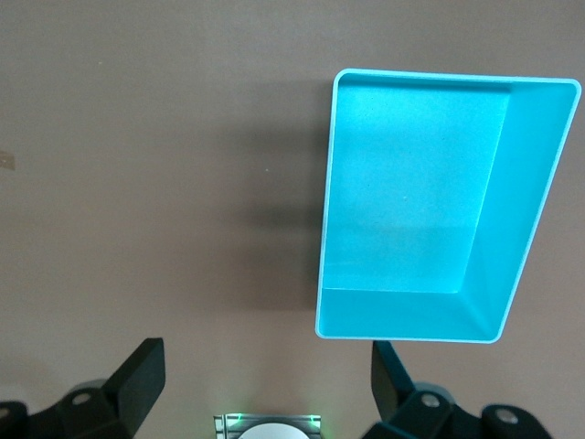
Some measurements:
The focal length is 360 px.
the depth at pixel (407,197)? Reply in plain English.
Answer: Close to 485 mm.
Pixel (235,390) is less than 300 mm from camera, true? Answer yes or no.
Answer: No
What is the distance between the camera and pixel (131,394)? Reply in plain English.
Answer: Close to 119 mm.
